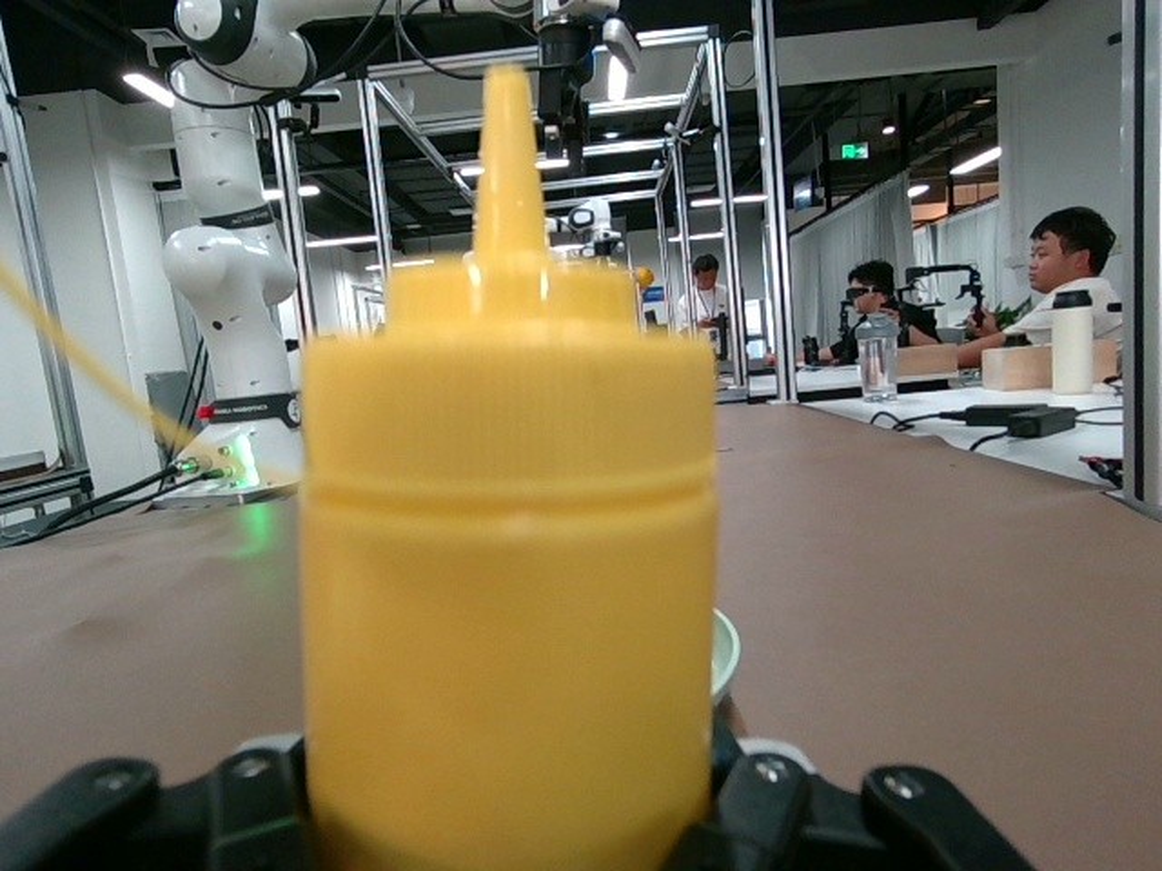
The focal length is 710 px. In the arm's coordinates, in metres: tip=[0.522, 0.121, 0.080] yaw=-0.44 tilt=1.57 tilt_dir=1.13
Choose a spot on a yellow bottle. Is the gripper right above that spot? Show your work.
Yellow bottle: at (511, 545)
Spot straight below the gripper: below the image
Error right in the image ≈ 0.008 m
Error up in the image ≈ -0.079 m (as if seen from straight overhead; perspective puts the point's pixel above the landing spot)
Image right, in the arm's axes = (cos(yaw), sin(yaw)) = (cos(-0.44), sin(-0.44)) = (0.905, -0.426)
Image up, in the arm's axes = (-sin(yaw), cos(yaw)) = (0.426, 0.905)
Move = error right × image right + error up × image up = 0.008 × (0.905, -0.426) + (-0.079) × (0.426, 0.905) = (-0.026, -0.075) m
New position = tip + move = (0.522, 0.121) + (-0.026, -0.075) = (0.496, 0.046) m
Length of the move = √((-0.026)² + (-0.075)²) = 0.079 m
Lined up (within 0.02 m)? 0.079 ≥ 0.02, so no
